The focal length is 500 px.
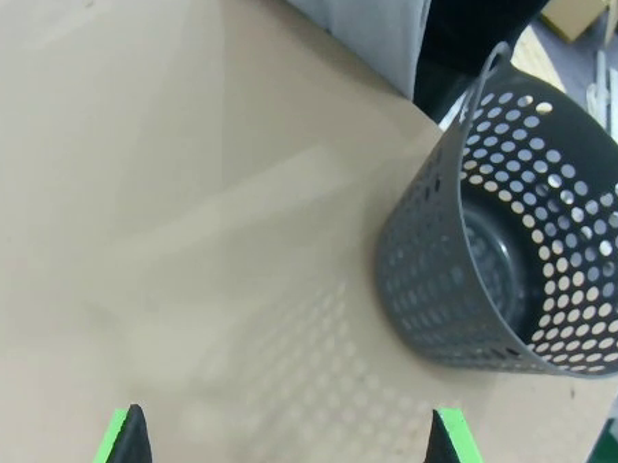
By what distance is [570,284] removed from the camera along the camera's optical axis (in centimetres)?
49.1

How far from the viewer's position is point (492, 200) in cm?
54.1

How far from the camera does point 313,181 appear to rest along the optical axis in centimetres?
51.7

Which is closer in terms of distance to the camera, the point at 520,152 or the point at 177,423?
the point at 177,423

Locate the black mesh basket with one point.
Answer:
[524,262]

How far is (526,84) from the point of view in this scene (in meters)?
0.401

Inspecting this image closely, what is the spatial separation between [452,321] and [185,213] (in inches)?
10.43

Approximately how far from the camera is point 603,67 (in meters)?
2.177

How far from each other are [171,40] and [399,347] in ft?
1.386

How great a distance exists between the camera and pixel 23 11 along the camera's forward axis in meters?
0.497

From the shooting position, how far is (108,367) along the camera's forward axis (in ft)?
1.314

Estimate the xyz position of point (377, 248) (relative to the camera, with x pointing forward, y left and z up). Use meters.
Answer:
(0.498, -0.069, -0.017)

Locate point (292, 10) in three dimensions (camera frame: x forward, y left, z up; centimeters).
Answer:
(59.5, 1.9, 28.5)

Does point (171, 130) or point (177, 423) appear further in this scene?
point (171, 130)

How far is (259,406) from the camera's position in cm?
42.6

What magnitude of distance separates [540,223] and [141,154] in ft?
1.424

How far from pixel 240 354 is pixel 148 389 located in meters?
0.090
